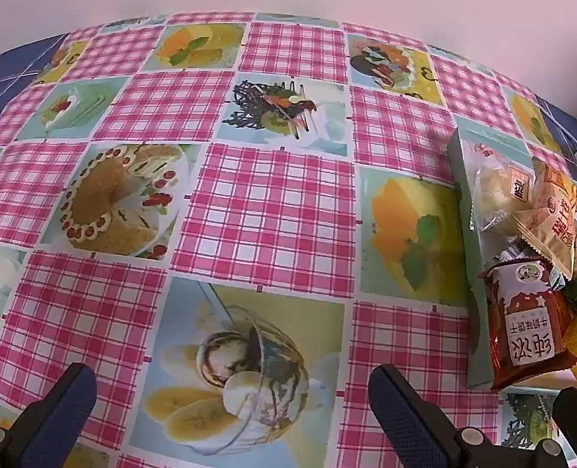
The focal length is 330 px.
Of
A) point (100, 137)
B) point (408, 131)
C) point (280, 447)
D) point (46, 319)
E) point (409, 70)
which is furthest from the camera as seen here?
point (409, 70)

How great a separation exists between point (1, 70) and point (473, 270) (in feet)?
2.454

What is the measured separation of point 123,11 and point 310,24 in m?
0.301

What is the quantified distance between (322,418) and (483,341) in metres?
0.113

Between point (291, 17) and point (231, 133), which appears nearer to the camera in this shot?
point (231, 133)

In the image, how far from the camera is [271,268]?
21.8cm

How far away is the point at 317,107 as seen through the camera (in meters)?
0.313

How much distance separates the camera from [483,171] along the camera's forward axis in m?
0.224

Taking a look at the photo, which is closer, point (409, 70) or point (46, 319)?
point (46, 319)

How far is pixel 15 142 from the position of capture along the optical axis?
27.2 cm

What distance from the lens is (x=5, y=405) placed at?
0.141 m

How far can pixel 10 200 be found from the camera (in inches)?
9.04

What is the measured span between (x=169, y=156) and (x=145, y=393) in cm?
19.0

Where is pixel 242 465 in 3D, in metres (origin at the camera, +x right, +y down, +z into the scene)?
(-0.021, 0.128, 0.150)

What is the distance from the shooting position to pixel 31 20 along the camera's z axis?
390 millimetres

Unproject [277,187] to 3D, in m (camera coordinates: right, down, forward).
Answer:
(-0.008, -0.036, 0.255)

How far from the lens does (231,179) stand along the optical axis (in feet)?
0.839

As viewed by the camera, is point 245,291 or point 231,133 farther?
point 231,133

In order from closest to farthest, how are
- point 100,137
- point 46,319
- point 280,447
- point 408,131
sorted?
point 280,447, point 46,319, point 100,137, point 408,131

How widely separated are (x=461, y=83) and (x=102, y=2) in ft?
1.839

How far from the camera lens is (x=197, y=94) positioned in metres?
0.314

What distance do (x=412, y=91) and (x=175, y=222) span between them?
12.15 inches

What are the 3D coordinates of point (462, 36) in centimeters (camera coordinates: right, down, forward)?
(28.3, -31.0, 39.8)
